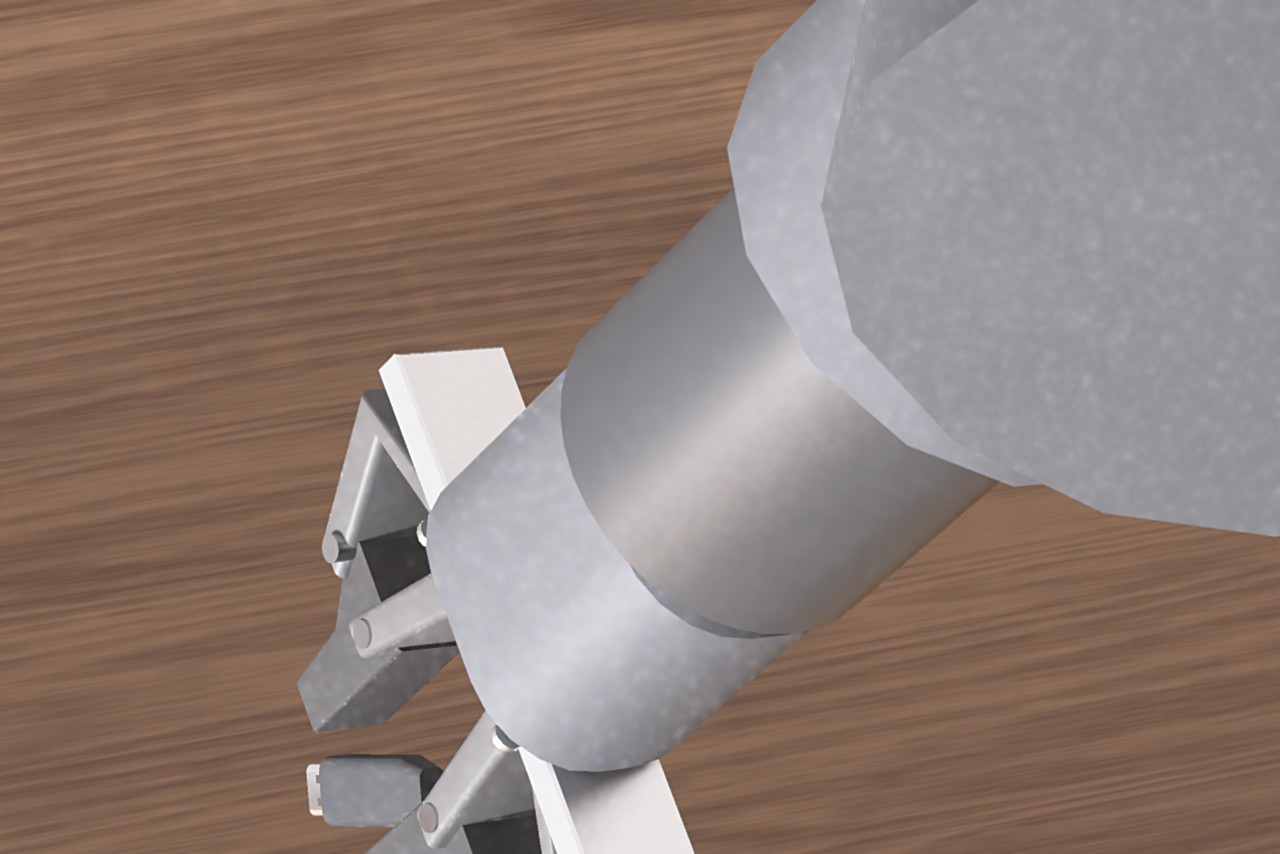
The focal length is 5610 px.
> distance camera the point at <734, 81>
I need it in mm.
2477 mm.
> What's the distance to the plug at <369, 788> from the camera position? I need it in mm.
883 mm.
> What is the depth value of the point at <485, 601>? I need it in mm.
827 mm.
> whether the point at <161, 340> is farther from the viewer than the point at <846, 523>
Yes.
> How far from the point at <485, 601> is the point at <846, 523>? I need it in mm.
75 mm.
